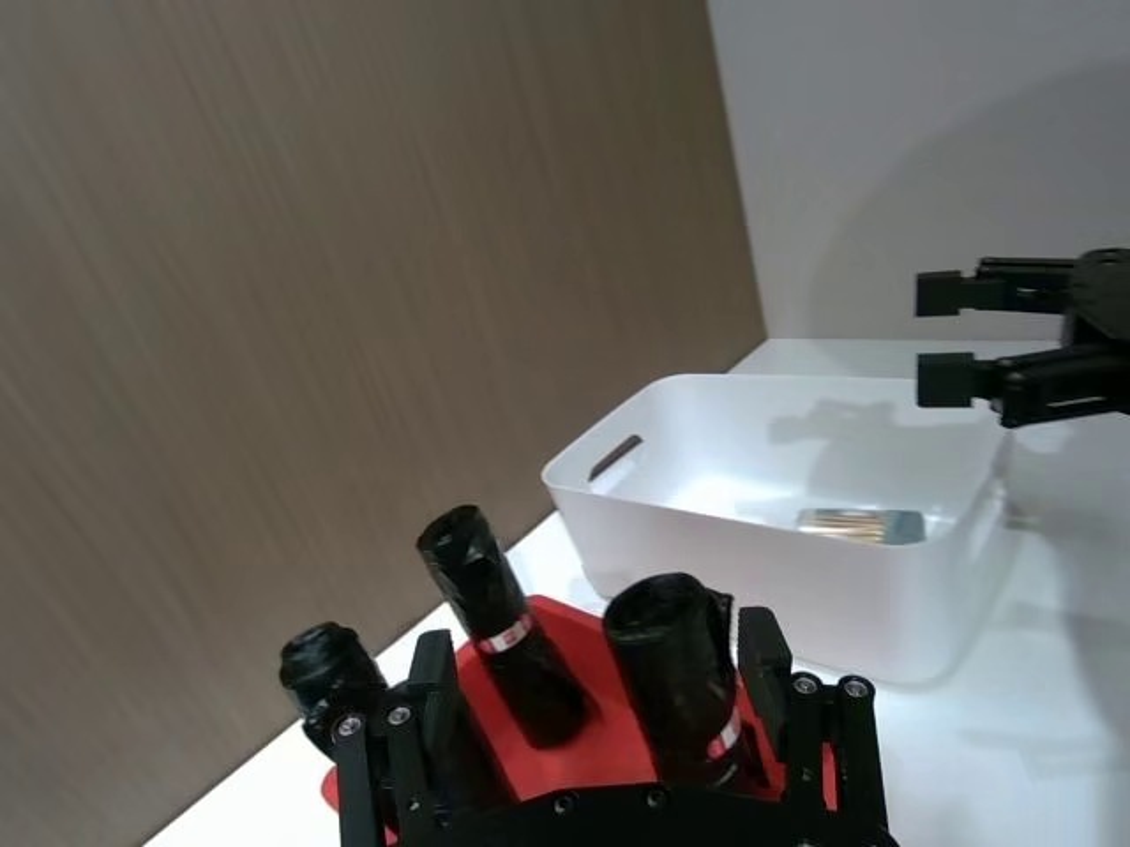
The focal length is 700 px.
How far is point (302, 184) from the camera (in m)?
0.504
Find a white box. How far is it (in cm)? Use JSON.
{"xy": [696, 477], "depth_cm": 65.8}
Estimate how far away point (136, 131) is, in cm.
43.0
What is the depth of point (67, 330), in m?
0.415
